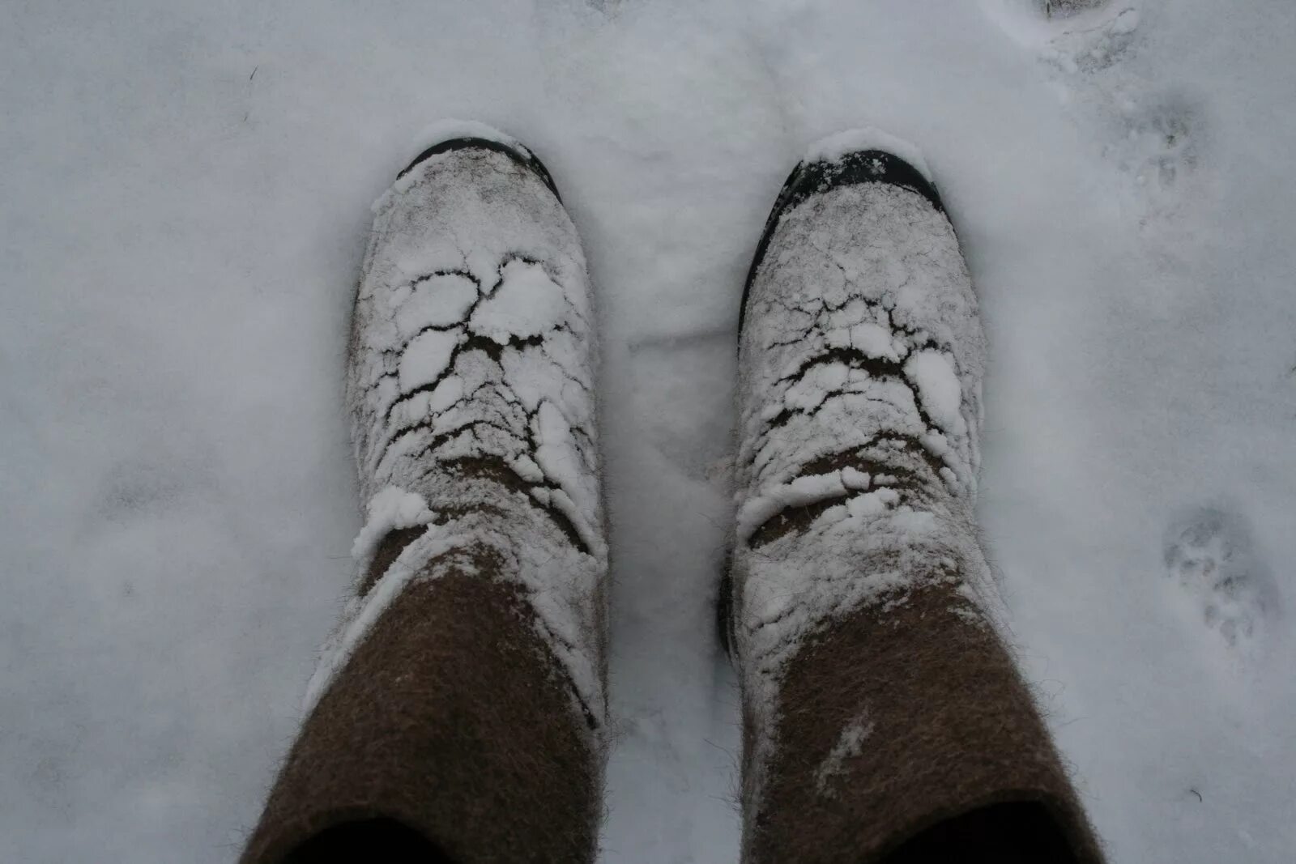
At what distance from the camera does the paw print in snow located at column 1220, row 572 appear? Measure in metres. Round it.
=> 0.44 metres
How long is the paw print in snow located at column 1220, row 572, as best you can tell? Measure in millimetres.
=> 62 millimetres
